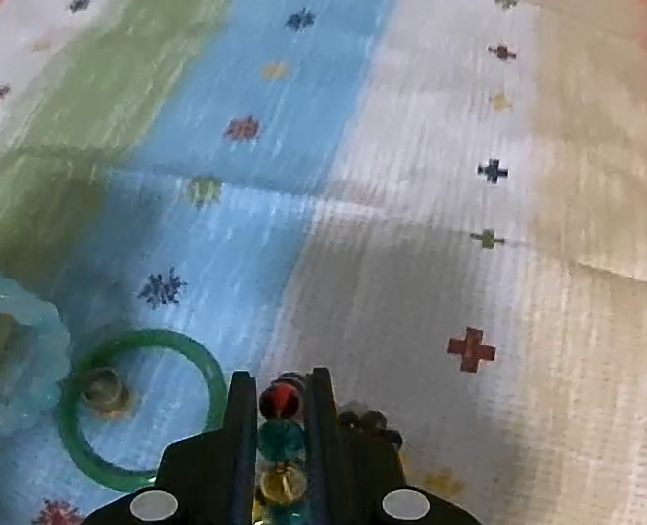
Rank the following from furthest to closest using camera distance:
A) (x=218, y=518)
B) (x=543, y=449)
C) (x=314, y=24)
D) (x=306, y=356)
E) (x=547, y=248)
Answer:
(x=314, y=24)
(x=547, y=248)
(x=306, y=356)
(x=543, y=449)
(x=218, y=518)

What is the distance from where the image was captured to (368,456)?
94 millimetres

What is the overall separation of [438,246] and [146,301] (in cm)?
13.8

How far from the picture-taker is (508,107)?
0.337m

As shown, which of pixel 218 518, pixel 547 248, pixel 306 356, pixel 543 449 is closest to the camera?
pixel 218 518

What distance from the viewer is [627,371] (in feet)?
0.776

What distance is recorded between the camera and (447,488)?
0.214 m

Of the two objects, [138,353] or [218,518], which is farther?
[138,353]

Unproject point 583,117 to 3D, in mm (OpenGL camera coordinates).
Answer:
(158, 86, -332)

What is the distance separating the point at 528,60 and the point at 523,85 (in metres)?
0.029

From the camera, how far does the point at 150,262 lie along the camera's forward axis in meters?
0.281

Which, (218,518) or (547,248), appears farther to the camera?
(547,248)

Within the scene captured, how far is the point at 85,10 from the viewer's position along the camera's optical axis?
418mm

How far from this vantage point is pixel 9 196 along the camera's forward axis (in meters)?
0.305

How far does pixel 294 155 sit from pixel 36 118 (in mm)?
172

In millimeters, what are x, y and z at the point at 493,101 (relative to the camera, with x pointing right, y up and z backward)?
(103, 96, -340)

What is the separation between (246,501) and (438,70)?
32.7cm

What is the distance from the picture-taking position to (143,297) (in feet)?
0.884

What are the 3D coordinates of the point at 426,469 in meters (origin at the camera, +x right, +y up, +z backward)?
(0.040, -0.079, -0.219)

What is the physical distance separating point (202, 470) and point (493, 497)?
15.9 cm

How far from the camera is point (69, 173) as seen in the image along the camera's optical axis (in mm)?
314

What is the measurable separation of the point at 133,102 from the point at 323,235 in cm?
16.0

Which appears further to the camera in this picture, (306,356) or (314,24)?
(314,24)
